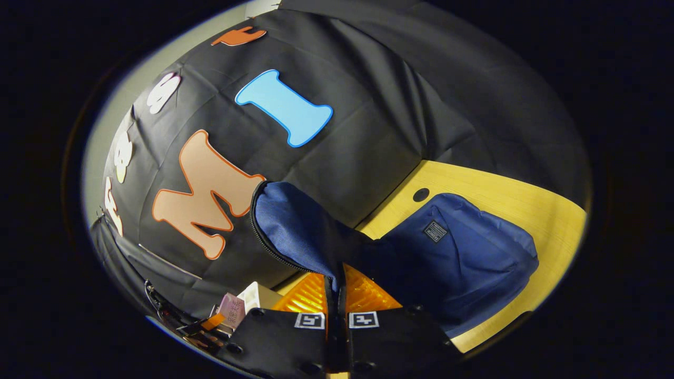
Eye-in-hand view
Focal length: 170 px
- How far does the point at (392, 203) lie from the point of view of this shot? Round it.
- 53 centimeters from the camera.
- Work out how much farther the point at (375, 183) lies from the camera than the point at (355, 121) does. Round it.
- 7 centimeters, approximately.
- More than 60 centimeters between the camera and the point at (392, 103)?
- No.
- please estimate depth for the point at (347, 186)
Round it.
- Roughly 48 centimeters.
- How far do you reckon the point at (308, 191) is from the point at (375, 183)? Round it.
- Best guess: 21 centimeters.
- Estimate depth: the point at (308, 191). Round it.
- Approximately 45 centimeters.
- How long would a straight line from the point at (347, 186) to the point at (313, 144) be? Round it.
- About 16 centimeters apart.
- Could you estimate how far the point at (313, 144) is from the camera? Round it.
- Estimated at 43 centimeters.
